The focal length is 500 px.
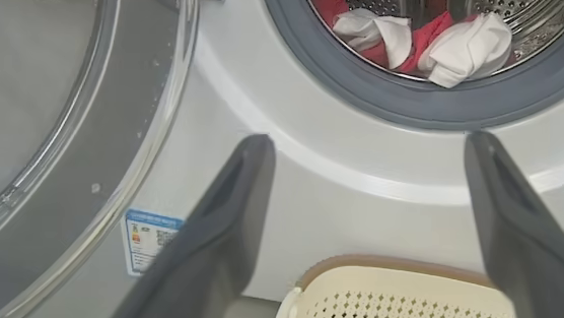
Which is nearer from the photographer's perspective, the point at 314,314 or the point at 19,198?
the point at 19,198

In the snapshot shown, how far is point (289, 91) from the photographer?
0.472 metres

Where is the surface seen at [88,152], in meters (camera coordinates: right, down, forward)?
(-0.109, -0.004, 0.309)

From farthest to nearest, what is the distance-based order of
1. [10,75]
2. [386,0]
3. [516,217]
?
[386,0]
[10,75]
[516,217]

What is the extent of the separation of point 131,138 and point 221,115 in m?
0.191

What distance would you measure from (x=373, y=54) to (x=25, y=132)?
0.325 m

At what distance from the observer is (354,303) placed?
0.570m

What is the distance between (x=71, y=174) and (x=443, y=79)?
0.344 meters

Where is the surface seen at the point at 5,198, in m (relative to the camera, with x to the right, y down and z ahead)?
(-0.156, 0.022, 0.314)

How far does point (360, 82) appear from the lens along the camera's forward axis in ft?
1.489

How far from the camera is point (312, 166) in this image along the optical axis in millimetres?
498

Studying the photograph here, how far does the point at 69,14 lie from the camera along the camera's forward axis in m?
0.311

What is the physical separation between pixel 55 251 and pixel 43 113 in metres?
0.090

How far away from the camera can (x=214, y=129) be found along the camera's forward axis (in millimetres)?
492

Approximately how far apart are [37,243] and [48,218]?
14 mm

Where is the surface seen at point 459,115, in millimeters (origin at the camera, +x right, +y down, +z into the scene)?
(167, -39, 446)

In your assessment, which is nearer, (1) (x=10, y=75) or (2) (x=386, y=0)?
(1) (x=10, y=75)

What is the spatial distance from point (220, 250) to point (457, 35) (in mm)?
463

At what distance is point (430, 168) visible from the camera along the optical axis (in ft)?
1.594

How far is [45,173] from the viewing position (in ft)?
1.041

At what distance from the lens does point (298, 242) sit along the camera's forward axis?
56.2 centimetres

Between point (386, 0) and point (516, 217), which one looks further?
point (386, 0)

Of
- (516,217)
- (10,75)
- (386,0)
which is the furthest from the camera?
(386,0)
